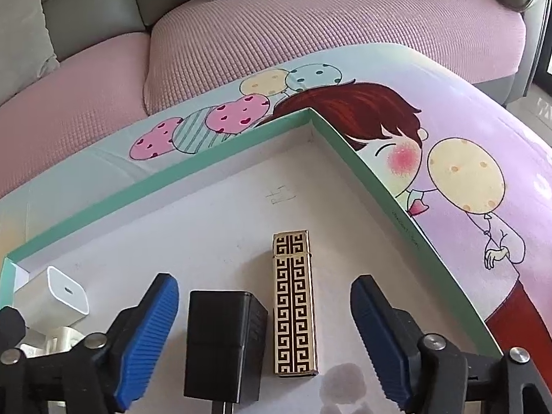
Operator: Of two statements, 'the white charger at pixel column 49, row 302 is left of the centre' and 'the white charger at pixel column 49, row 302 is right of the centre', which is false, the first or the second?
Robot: The second.
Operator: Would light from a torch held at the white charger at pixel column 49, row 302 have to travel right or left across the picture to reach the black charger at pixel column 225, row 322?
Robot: Right.
